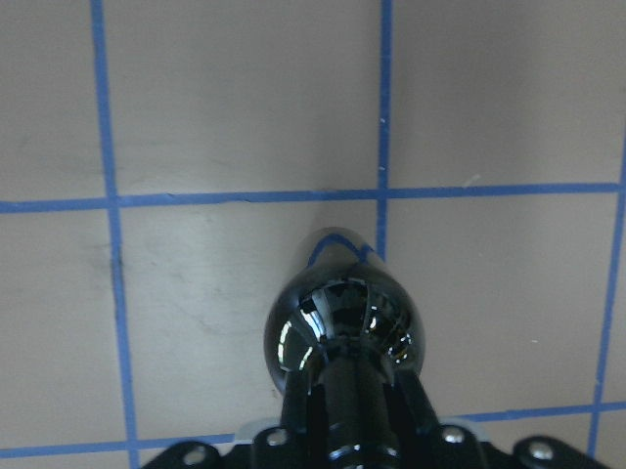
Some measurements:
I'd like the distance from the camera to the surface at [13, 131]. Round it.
38 centimetres or so.
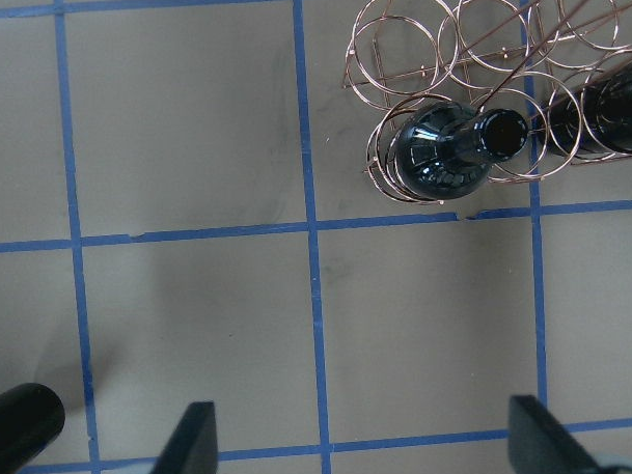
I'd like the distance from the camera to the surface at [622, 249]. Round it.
51 centimetres or so.
